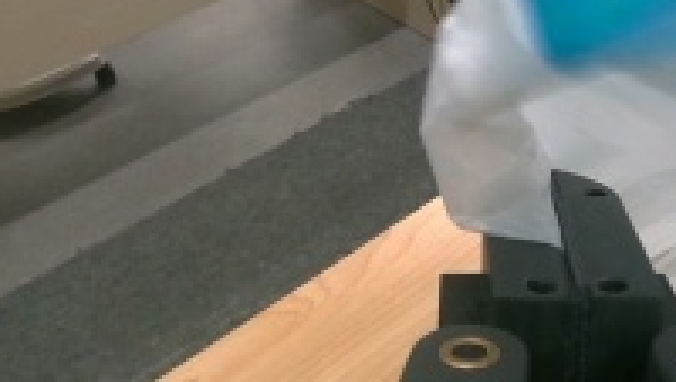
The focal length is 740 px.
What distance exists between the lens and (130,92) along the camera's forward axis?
6.303ft

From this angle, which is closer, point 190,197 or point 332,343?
point 332,343

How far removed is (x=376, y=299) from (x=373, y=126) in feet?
3.804

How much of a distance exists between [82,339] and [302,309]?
951 millimetres

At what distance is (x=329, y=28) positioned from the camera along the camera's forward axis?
1.976 m

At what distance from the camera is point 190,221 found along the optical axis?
58.84 inches

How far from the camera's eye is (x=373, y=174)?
149.0 cm

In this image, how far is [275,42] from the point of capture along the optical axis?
197.6 centimetres

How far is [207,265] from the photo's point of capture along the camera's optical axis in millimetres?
1391

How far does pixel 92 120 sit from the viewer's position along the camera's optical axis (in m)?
1.853

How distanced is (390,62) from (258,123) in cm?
35.2

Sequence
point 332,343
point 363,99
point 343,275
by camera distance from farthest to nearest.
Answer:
point 363,99 > point 343,275 > point 332,343

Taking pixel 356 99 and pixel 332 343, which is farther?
pixel 356 99

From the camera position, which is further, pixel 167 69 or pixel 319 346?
pixel 167 69

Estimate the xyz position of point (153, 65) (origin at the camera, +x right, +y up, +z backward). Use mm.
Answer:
(-459, 321, -1997)

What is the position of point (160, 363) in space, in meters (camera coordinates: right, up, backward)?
(-0.277, -0.277, -1.245)

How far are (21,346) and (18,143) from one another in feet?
2.135

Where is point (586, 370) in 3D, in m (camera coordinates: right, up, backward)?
(0.027, -0.019, -0.075)

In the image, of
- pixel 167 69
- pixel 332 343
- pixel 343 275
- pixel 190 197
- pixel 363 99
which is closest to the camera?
pixel 332 343

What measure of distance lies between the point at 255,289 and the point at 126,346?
0.732 feet

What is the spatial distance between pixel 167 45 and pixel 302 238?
0.911 m

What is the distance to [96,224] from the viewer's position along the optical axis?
1.551 metres

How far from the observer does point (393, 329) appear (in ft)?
1.467
